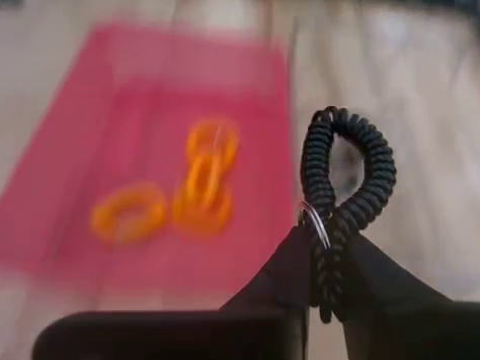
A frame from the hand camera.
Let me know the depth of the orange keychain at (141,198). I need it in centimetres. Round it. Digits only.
28

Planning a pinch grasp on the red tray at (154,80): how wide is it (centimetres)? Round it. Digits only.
21

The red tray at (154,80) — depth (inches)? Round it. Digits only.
14

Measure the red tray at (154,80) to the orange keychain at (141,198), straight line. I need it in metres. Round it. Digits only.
0.16

